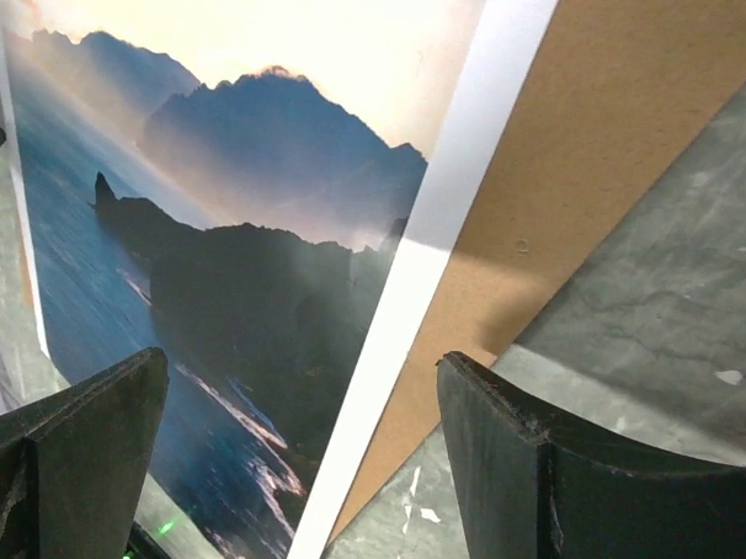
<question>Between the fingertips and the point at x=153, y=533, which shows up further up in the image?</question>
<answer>the fingertips</answer>
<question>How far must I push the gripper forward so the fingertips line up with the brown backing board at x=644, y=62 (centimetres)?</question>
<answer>3</answer>
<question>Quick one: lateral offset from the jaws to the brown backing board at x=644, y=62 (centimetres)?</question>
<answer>right 7</answer>
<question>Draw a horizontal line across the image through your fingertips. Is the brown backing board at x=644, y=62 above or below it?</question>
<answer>above</answer>
